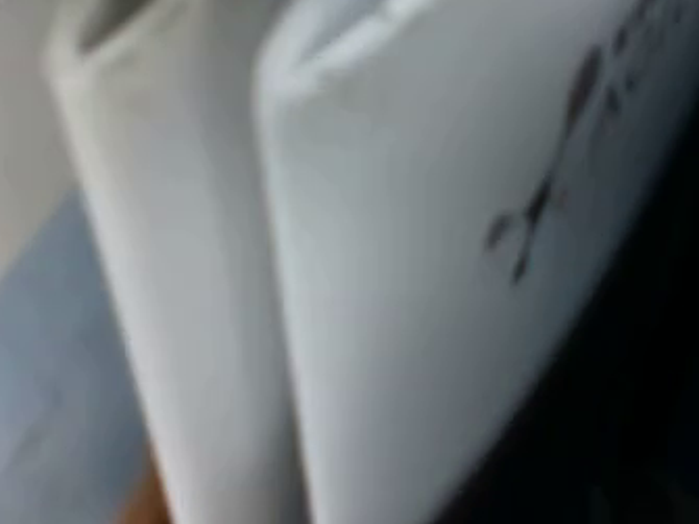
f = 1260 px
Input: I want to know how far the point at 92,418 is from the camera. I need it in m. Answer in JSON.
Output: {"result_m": 0.161}
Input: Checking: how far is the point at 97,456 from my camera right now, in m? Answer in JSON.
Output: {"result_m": 0.167}
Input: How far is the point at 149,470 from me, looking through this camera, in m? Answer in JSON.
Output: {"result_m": 0.184}
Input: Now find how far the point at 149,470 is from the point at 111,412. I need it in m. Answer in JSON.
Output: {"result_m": 0.022}
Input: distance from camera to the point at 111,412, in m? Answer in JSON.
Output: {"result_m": 0.165}
